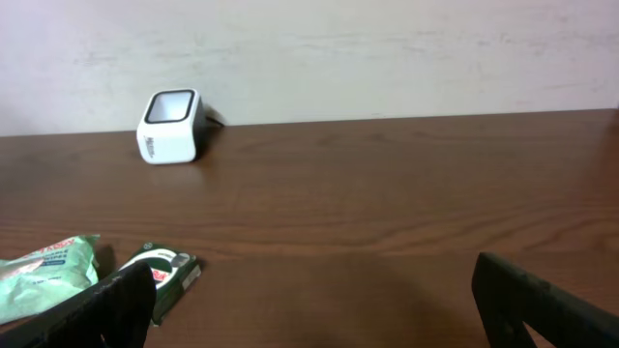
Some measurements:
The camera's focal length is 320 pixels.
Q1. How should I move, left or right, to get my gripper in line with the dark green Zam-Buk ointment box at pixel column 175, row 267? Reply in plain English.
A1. Relative to my fingers, the dark green Zam-Buk ointment box at pixel column 175, row 267 is on my left.

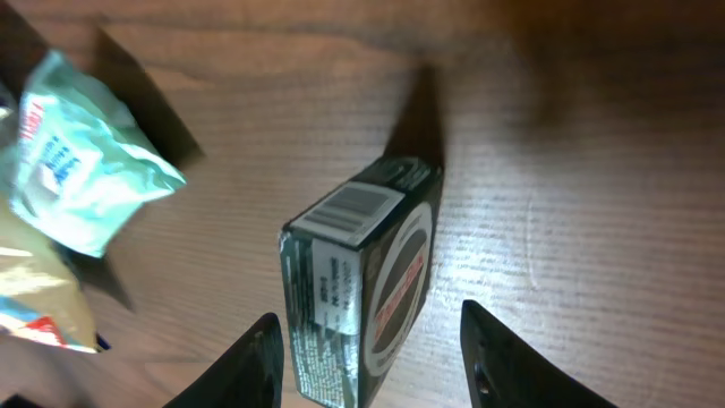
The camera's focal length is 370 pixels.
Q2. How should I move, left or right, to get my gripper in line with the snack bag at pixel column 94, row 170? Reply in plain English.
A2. Relative to my fingers, the snack bag at pixel column 94, row 170 is on my left.

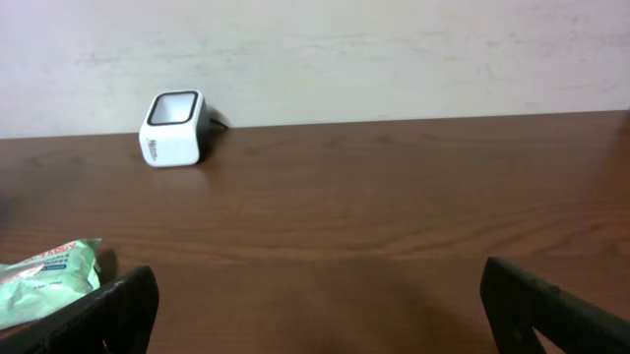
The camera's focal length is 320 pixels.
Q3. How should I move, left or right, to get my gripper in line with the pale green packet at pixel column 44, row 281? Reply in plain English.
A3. Relative to my fingers, the pale green packet at pixel column 44, row 281 is on my left.

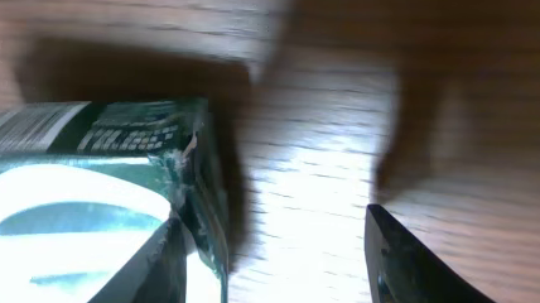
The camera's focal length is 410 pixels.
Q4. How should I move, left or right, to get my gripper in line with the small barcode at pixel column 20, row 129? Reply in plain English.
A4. Relative to my fingers, the small barcode at pixel column 20, row 129 is on my left.

